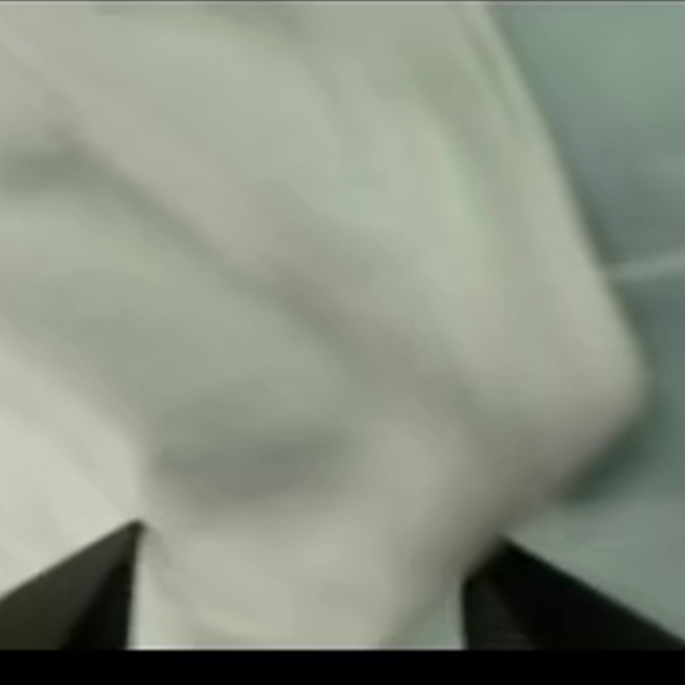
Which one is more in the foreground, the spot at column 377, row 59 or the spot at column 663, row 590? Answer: spot at column 377, row 59
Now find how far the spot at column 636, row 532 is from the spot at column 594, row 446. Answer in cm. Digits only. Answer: 2.6
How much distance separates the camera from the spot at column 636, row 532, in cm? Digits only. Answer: 16.9
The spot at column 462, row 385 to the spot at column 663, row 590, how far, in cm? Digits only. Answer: 6.1
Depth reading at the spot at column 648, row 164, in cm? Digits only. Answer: 13.2
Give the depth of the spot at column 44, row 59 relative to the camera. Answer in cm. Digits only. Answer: 16.3
